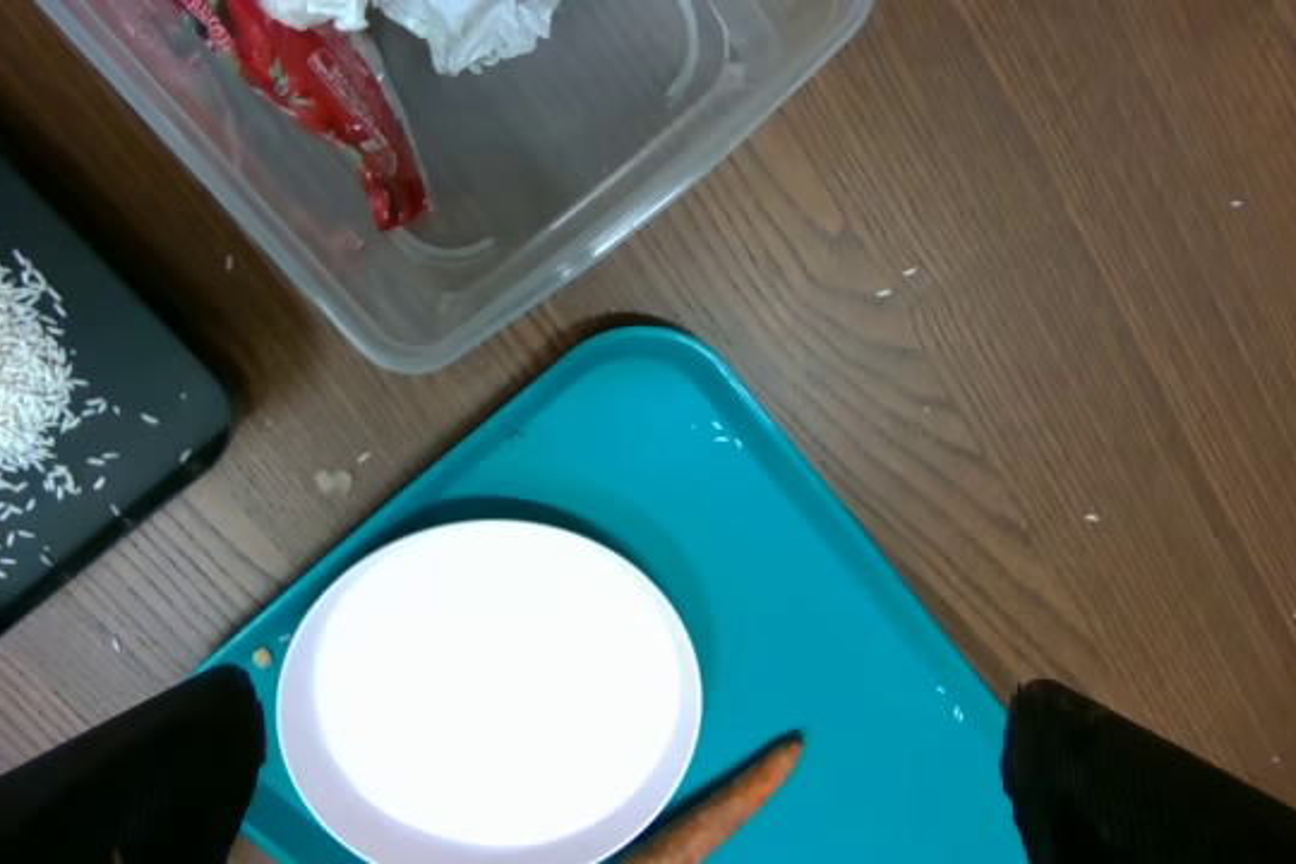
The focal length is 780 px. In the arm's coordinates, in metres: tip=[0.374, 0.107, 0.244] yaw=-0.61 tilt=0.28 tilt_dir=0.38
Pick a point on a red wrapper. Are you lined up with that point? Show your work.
Red wrapper: at (306, 68)
Going straight down, the gripper lands at: (546, 387)
Offset right in the image ≈ -0.081 m
Offset up in the image ≈ 0.116 m
Image right, in the arm's axes = (cos(yaw), sin(yaw)) = (cos(-0.61), sin(-0.61)) = (0.820, -0.573)
Image up, in the arm's axes = (-sin(yaw), cos(yaw)) = (0.573, 0.820)
Move = offset right * image right + offset up * image up = -0.081 * (0.820, -0.573) + 0.116 * (0.573, 0.820) = (0.000, 0.142) m
Target = tip + move = (0.374, 0.107) + (0.000, 0.142) = (0.374, 0.249) m
Length of the move = sqrt(0.000^2 + 0.142^2) = 0.142 m
Lined up (within 0.02 m)? 0.142 >= 0.02, so no
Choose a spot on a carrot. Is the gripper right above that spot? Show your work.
Carrot: at (706, 826)
Going straight down, the gripper lands at: (546, 387)
Offset right in the image ≈ 0.074 m
Offset up in the image ≈ -0.216 m
Image right, in the arm's axes = (cos(yaw), sin(yaw)) = (cos(-0.61), sin(-0.61)) = (0.820, -0.573)
Image up, in the arm's axes = (-sin(yaw), cos(yaw)) = (0.573, 0.820)
Move = offset right * image right + offset up * image up = 0.074 * (0.820, -0.573) + (-0.216) * (0.573, 0.820) = (-0.063, -0.220) m
Target = tip + move = (0.374, 0.107) + (-0.063, -0.220) = (0.311, -0.113) m
Length of the move = sqrt((-0.063)^2 + (-0.220)^2) = 0.229 m
Lined up (within 0.02 m)? 0.229 >= 0.02, so no
